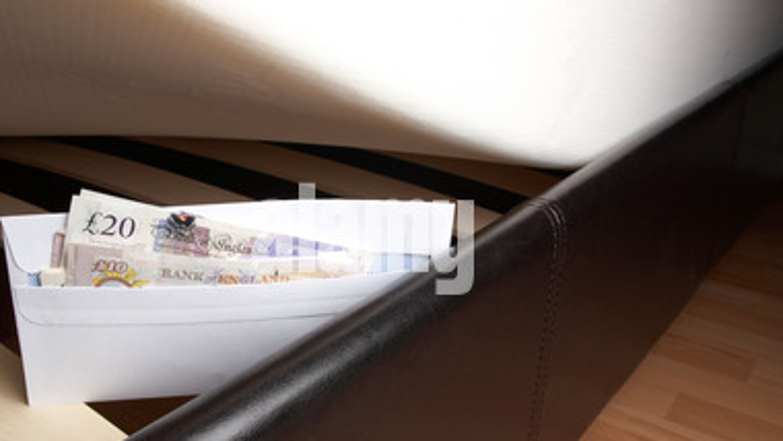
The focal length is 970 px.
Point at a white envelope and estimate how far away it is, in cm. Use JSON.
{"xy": [196, 316], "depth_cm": 43.7}
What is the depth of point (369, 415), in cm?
41.4
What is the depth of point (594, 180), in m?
0.564
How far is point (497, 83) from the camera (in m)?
0.516
